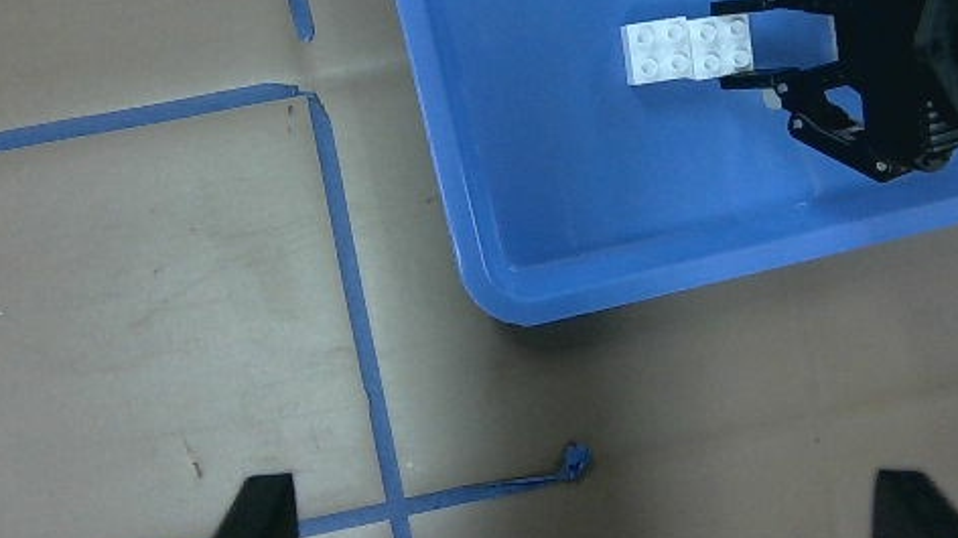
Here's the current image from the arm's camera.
In this image, how far are the gripper's fingertips from the blocks (m)? A rough figure will do.
=> ~0.36 meters
does the gripper's pointing line pass within 0.05 meters of the tray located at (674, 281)
=> No
